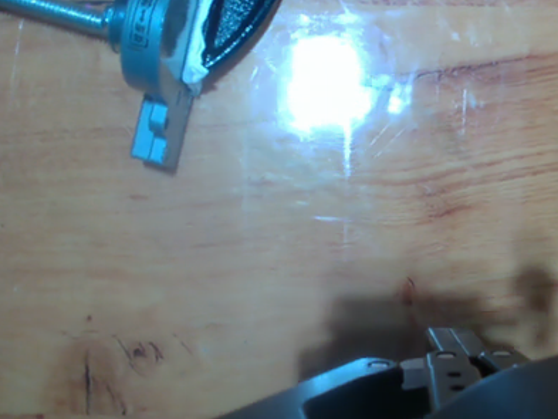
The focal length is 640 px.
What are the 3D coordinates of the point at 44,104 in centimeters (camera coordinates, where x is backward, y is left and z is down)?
(-43.8, 15.2, -6.9)

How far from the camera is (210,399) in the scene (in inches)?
17.28

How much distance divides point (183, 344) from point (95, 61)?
0.639 feet

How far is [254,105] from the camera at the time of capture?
0.425 m

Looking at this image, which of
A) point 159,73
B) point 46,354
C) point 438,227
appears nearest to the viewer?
point 159,73

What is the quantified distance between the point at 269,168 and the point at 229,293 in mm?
87

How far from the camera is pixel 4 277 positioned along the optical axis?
1.464ft

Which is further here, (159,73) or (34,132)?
(34,132)

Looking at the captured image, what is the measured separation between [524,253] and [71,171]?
304 millimetres

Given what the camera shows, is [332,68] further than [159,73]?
Yes

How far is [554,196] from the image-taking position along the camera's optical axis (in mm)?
410

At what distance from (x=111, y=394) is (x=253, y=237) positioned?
0.461 ft

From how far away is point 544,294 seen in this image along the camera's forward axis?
0.414 metres

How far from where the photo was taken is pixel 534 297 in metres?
0.415

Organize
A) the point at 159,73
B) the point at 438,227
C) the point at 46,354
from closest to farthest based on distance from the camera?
the point at 159,73, the point at 438,227, the point at 46,354

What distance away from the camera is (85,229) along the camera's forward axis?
440 millimetres

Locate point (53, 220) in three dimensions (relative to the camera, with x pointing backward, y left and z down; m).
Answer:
(-0.441, 0.148, 0.007)

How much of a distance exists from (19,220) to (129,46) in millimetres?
164

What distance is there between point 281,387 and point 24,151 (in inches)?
9.05

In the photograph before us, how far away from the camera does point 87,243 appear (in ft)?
1.444

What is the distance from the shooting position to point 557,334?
0.415 metres

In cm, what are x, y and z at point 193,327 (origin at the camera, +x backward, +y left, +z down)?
(-43.7, 5.6, 7.8)
